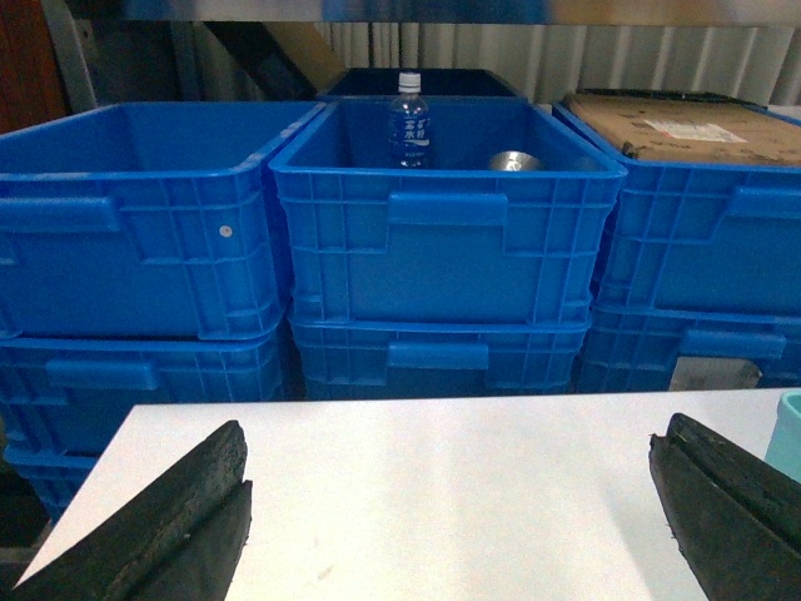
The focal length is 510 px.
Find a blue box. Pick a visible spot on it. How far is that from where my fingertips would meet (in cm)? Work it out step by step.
Where the fingertips would meet: at (455, 427), depth ≈ 10.0 cm
Blue box: at (454, 243), depth ≈ 46.5 cm
Ahead = object depth − fingertip depth = 46.5 − 10.0 = 36.5 cm
Right of the fingertips ≈ 3.1 cm
Down from the fingertips ≈ -8.7 cm
Total distance = √(ahead² + right² + down²) = √(36.5² + 3.1² + (-8.7)²) = 37.7 cm
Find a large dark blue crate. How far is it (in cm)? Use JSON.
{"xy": [702, 237], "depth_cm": 49.9}
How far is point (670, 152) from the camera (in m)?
0.49
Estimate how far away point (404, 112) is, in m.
0.70
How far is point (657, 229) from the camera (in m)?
0.50
